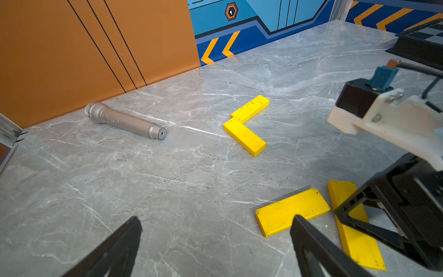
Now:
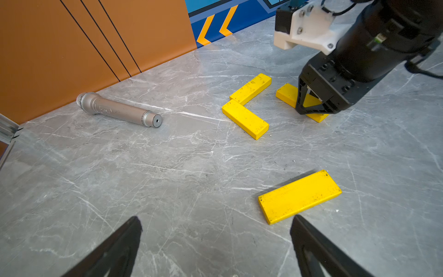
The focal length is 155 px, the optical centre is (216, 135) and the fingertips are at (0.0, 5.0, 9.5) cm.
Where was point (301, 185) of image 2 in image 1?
[295, 201]
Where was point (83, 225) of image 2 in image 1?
[86, 231]
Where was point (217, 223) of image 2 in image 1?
[217, 234]
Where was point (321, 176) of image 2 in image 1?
[313, 193]
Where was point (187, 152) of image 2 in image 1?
[189, 165]
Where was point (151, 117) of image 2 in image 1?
[156, 130]
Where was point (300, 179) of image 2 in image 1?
[294, 195]
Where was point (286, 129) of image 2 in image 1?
[282, 148]
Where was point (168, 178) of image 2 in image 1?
[170, 189]
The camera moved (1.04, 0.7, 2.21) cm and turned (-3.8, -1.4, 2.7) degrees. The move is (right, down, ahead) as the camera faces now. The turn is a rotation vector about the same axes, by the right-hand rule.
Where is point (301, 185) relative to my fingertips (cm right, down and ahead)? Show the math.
Same point in image 1: (295, 201)
Lens distortion: small
With the camera's turn undone = (295, 201) rotated by (3.8, 1.4, -2.7) degrees = (301, 186)
Parallax in y = 186 - 185 = 1 px, too small to triangulate
Estimated depth: about 19.0 cm
Right of the camera: about 10.4 cm
Down from the camera: about 5.7 cm
From the fingertips = (right, down, depth) - fingertips = (10.4, 5.7, 19.0) - (0.0, 5.0, 9.5) = (10.4, 0.7, 9.5) cm
If I closed now, would that point be between the fingertips? no
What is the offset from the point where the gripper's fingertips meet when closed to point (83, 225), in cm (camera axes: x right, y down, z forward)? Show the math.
Same point in image 1: (86, 231)
Lens distortion: small
With the camera's turn undone = (86, 231) rotated by (3.8, 1.4, -2.7) degrees = (101, 221)
Parallax in x = 101 - 83 = 18 px
Pixels from centre = 101 - 216 = -115 px
Depth = (focal length * move right - pixels from centre * move ahead) / parallax = (155 * 1.04 - (-115) * 2.21) / 18 = (161.2 - (-254.15)) / 18 = 415.35 / 18 = 23.1 cm
Right of the camera: about -19.8 cm
Down from the camera: about 12.5 cm
From the fingertips = (right, down, depth) - fingertips = (-19.8, 12.5, 23.1) - (0.0, 5.0, 9.5) = (-19.8, 7.5, 13.6) cm
If I closed now, would that point be between the fingertips? no
